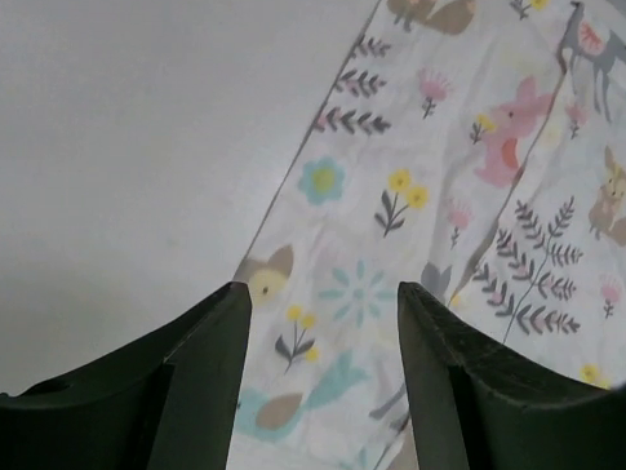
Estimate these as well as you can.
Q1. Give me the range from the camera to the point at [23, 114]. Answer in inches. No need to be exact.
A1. 9 in

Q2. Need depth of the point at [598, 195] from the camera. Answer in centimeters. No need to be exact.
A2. 35 cm

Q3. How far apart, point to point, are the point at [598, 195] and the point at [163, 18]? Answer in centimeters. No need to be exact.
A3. 30 cm

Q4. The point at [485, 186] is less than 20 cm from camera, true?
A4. no

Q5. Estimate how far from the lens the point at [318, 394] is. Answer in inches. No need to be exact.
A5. 11 in

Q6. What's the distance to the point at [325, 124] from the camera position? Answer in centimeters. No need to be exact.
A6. 28 cm

